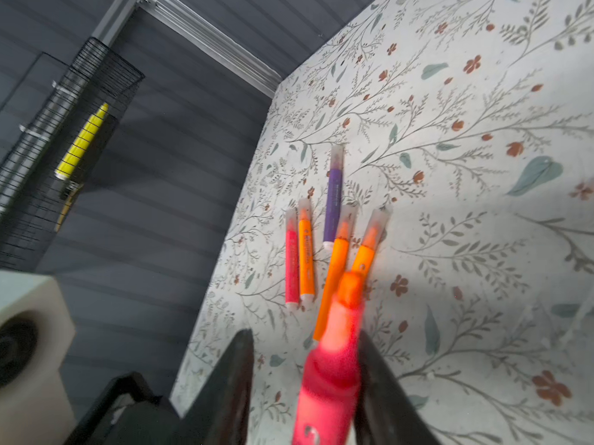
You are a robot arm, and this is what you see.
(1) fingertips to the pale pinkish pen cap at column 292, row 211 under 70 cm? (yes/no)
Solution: yes
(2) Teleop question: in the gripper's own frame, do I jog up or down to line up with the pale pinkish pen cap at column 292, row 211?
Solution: To aim directly at the pale pinkish pen cap at column 292, row 211, the end effector must shift, in its own frame, down.
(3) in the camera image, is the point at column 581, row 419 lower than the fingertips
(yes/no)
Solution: Yes.
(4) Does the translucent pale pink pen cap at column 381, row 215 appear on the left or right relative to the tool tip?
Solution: Right, that's it.
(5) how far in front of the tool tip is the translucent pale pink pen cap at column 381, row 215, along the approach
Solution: The translucent pale pink pen cap at column 381, row 215: 17.2 cm.
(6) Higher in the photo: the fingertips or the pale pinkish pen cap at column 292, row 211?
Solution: In the photo, the pale pinkish pen cap at column 292, row 211 appears higher than the fingertips.
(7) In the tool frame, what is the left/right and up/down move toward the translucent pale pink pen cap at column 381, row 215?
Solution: In the tool frame, pointing the fingers straight at the translucent pale pink pen cap at column 381, row 215 calls for a shift of 7.2 cm to the right and 6.1 cm down.
